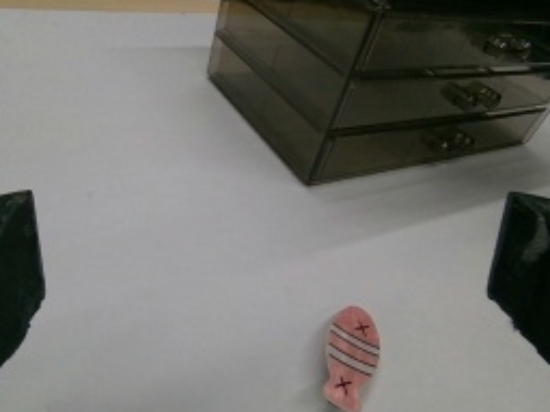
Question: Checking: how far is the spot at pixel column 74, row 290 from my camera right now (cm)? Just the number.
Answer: 18.1

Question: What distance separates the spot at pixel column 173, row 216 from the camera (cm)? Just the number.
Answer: 22.8

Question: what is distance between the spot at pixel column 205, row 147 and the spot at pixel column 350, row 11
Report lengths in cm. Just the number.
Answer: 11.0

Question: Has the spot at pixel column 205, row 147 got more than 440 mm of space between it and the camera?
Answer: No.

